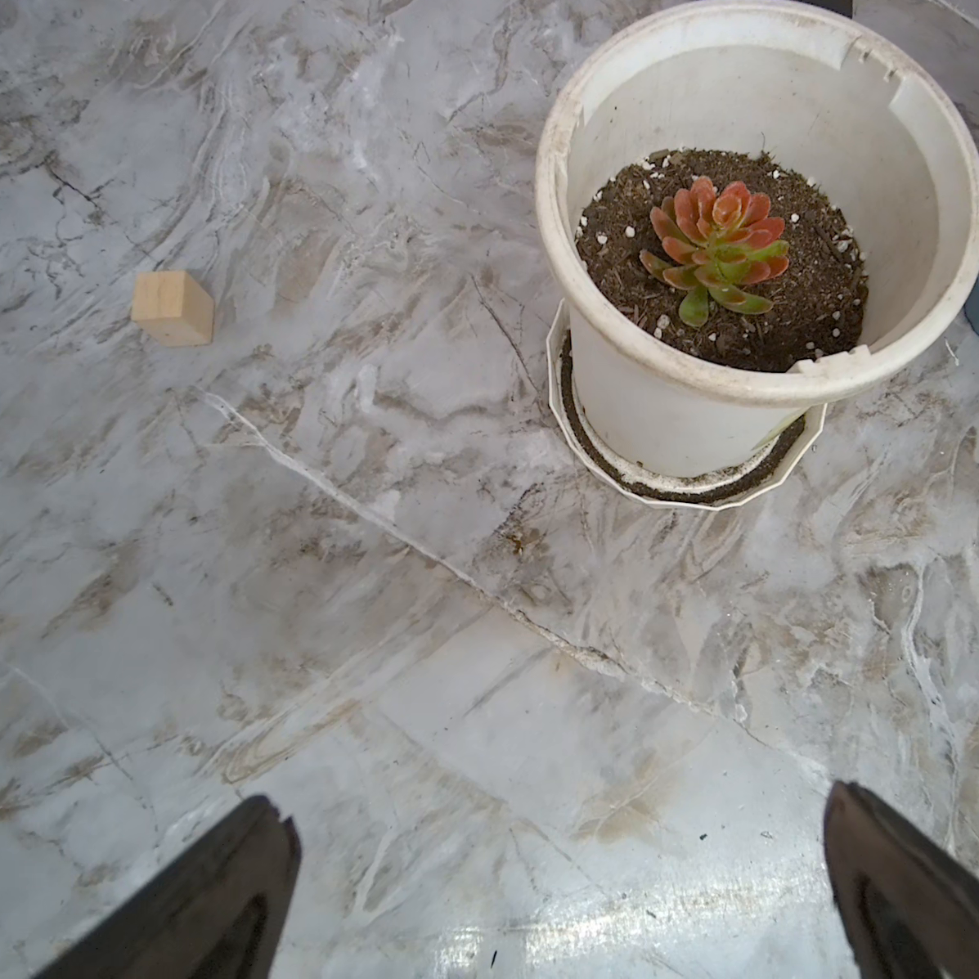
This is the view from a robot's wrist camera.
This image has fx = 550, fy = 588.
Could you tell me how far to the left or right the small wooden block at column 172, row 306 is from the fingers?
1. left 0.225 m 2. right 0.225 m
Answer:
1
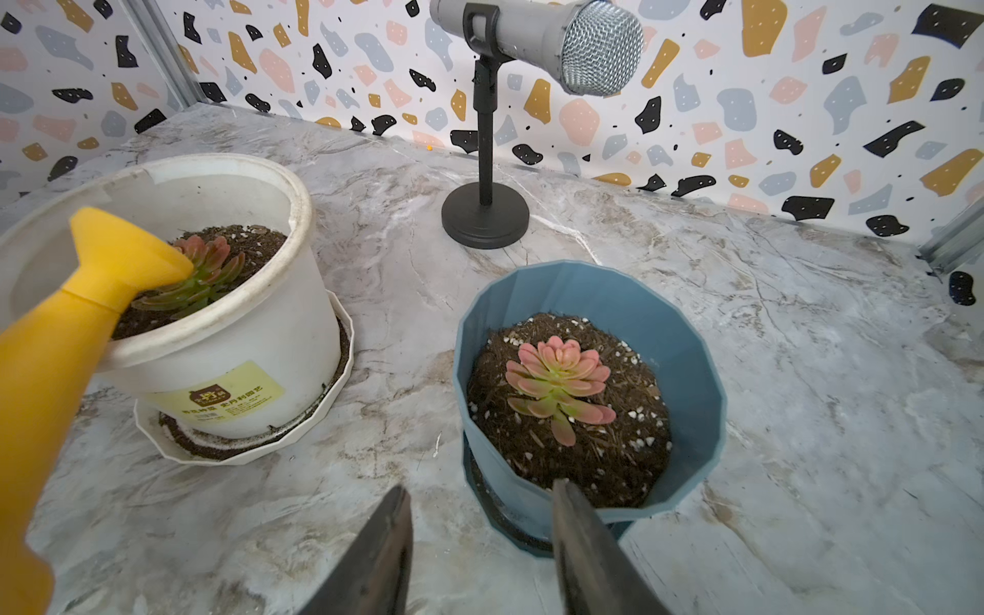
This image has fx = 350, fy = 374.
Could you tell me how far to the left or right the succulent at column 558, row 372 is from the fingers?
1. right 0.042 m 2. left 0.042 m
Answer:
1
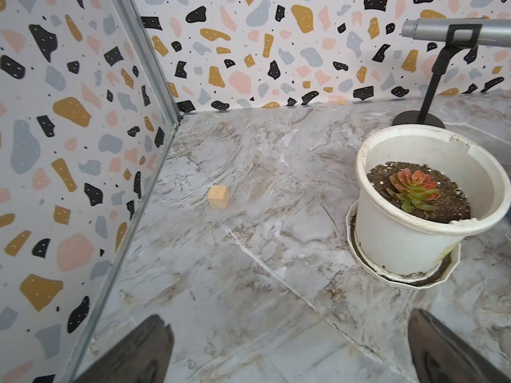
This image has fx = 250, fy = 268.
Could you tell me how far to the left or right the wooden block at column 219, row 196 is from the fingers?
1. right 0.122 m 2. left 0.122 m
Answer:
2
